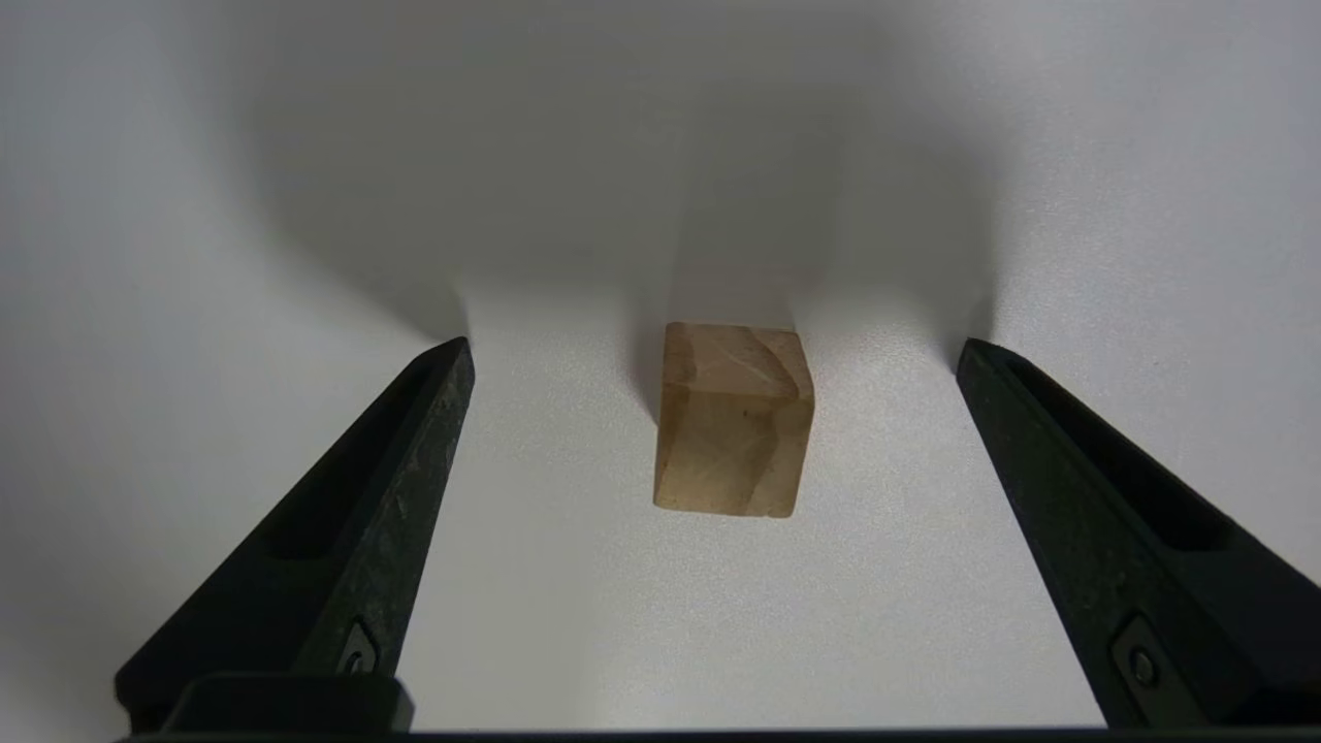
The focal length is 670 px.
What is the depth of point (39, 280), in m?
0.134
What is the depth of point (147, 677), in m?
0.061
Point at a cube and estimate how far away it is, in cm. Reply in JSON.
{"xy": [732, 423], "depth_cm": 11.0}
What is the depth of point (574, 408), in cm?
14.2
